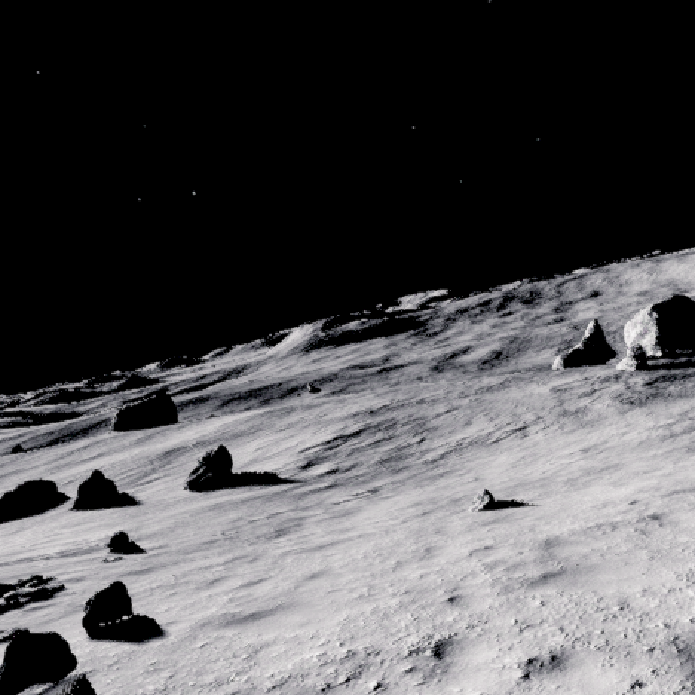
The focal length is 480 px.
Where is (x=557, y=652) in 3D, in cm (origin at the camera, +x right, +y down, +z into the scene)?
(193, 279, 438)

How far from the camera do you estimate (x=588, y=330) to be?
5707cm

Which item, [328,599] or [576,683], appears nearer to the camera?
[576,683]

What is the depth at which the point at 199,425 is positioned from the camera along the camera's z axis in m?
70.2

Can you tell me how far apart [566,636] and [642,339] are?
49.2 meters

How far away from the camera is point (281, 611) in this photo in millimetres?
6917

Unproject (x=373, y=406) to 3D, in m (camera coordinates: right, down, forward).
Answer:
(2.65, 5.89, 47.00)

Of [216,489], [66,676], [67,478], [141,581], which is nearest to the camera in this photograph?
[66,676]

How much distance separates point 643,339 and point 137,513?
1803 inches

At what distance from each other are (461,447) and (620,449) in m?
8.29

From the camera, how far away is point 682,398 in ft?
77.3

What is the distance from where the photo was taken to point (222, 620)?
22.5ft

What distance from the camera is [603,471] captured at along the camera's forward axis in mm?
14113

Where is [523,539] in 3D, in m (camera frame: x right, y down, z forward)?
(3.20, 3.49, 8.62)

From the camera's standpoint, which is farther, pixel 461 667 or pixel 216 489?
pixel 216 489

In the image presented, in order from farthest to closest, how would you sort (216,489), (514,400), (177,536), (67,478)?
(67,478) > (514,400) > (216,489) > (177,536)

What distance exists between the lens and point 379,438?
1218 inches

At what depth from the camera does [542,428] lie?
24.1 m

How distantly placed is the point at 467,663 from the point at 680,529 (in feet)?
17.4

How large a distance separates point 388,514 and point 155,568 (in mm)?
6251

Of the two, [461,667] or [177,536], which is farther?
[177,536]

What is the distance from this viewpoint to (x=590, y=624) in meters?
4.84

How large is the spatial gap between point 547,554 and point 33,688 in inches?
272
